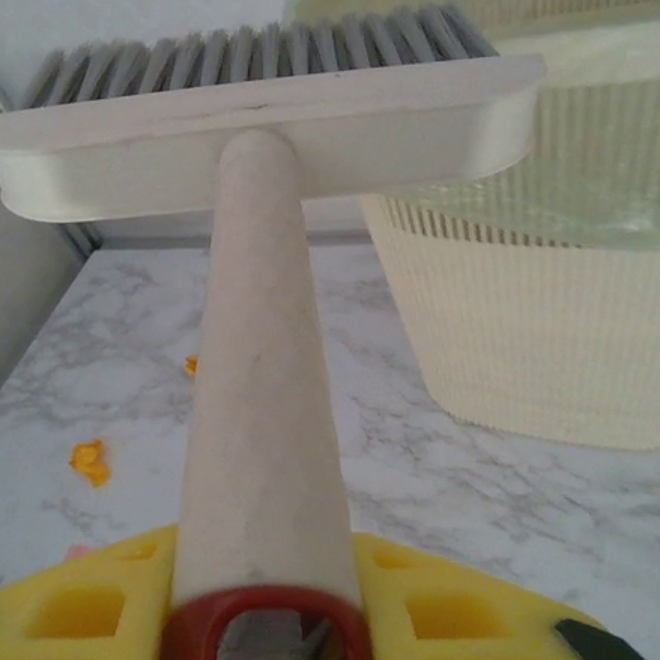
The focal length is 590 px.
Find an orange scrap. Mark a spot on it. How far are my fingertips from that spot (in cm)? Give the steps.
Where the fingertips would meet: at (269, 559), depth: about 9.3 cm
Orange scrap: at (87, 462), depth: about 52.3 cm
Forward = object depth - fingertip depth = 52.3 - 9.3 = 43.0 cm
Right of the fingertips: about -15.8 cm
Down from the fingertips: about 8.0 cm
Straight-line distance = sqrt(forward^2 + right^2 + down^2) = sqrt(43.0^2 + (-15.8)^2 + 8.0^2) = 46.5 cm
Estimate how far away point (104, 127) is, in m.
0.154
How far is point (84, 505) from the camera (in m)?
0.510
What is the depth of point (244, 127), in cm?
14.9
